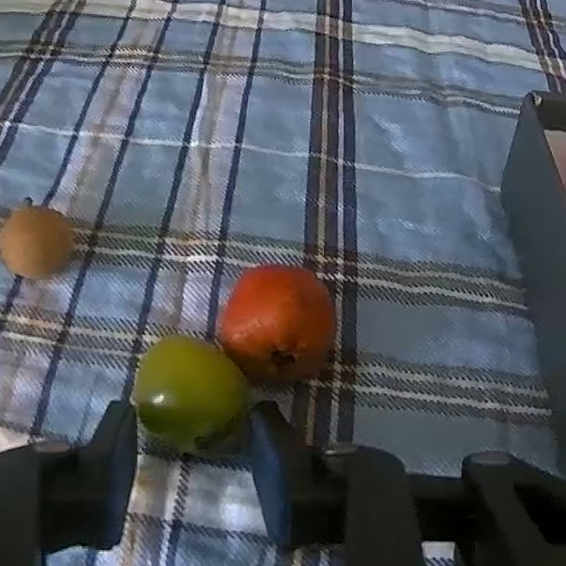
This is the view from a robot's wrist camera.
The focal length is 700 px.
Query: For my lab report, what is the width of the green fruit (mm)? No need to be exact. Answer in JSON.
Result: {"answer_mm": 29}
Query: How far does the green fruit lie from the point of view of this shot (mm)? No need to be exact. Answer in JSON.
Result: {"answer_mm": 167}
